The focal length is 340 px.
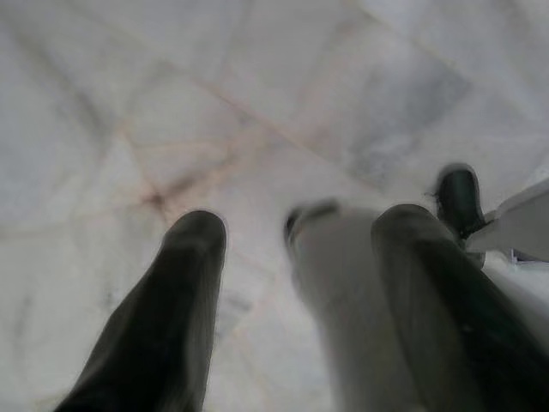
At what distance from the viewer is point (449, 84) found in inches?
22.70

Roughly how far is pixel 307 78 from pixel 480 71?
0.944 feet

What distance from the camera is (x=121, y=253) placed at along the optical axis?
613 mm

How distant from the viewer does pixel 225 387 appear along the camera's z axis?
0.621 m

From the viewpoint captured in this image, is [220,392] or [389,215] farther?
[220,392]

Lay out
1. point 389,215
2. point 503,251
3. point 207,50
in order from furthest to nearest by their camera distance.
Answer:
point 207,50 > point 503,251 > point 389,215

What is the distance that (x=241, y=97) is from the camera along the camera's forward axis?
578 millimetres

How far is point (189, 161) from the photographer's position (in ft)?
1.941

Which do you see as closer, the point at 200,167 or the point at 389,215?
the point at 389,215

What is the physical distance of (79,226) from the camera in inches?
23.94

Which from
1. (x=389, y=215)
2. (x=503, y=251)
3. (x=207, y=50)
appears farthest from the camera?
(x=207, y=50)

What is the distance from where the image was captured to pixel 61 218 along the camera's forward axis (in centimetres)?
60.7

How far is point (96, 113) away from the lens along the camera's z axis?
58.5 cm

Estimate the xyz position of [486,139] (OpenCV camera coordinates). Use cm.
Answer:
(35.1, -12.1, 58.7)

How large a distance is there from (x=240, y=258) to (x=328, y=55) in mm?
373

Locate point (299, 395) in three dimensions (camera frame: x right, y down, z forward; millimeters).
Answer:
(38, 337, 636)

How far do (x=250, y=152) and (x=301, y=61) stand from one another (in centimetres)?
17.1

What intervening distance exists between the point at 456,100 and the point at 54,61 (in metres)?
0.679

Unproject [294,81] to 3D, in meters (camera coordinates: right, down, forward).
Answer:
(0.026, -0.215, 0.575)

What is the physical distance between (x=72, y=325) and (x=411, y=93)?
72.5cm

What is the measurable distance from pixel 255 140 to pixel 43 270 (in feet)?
1.467

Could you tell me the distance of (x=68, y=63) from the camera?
1.891 ft
